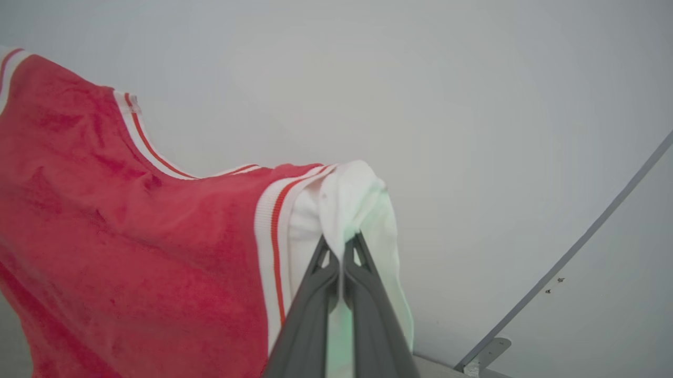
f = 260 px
Input: What's the depth of the point at x=183, y=44 in this frame (millimetres)?
Output: about 391 mm
Input: How far from the camera would you say the point at x=210, y=44 is (millimetres)?
Output: about 383 mm
Input: Need depth of the point at x=479, y=102 from the camera. Measure in millimetres.
Output: about 339 mm
Input: depth from camera for the point at x=57, y=38
Measure in millimetres.
Output: about 432 mm
Input: What's the depth of the point at x=588, y=211 in this frame (millimetres)?
Output: about 384 mm
Input: Depth reading at the point at x=190, y=107 (millimetres)?
Output: about 444 mm
Input: 820 mm: is the point at x=427, y=195 farther than that from the camera? Answer yes or no.
Output: no
